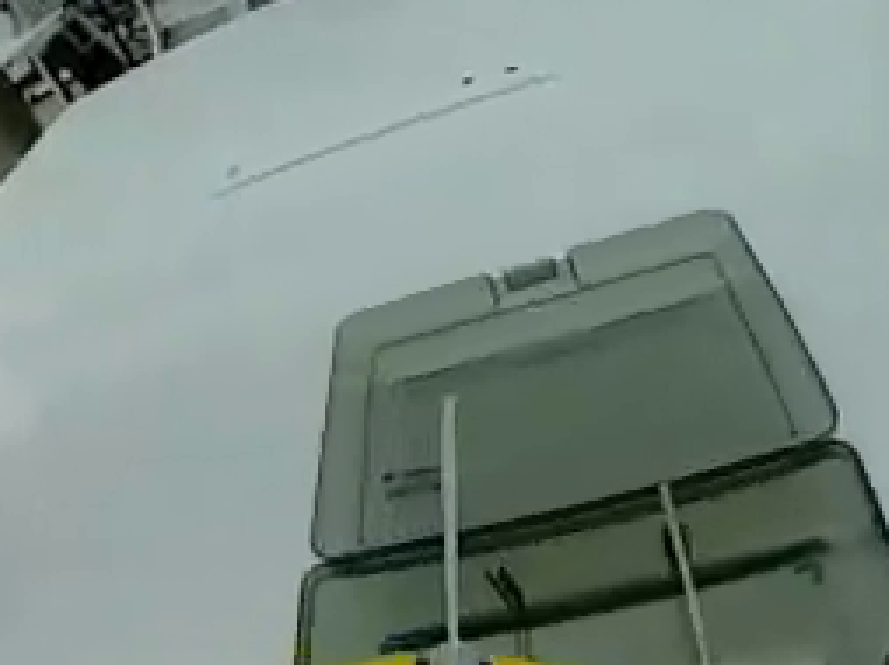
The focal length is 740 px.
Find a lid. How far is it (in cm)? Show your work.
Pixel: (635, 362)
Endpoints: (323, 449), (789, 319)
Apparent size = √((789 - 323)² + (449 - 319)²) = 484 px
Real size ≈ 16.6 cm
Distance from the camera = focal length × real size / apparent size = 740 × 16.6 / 484 = 25.4 cm
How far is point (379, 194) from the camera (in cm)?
46.1
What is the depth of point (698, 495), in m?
0.190
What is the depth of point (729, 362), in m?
0.234
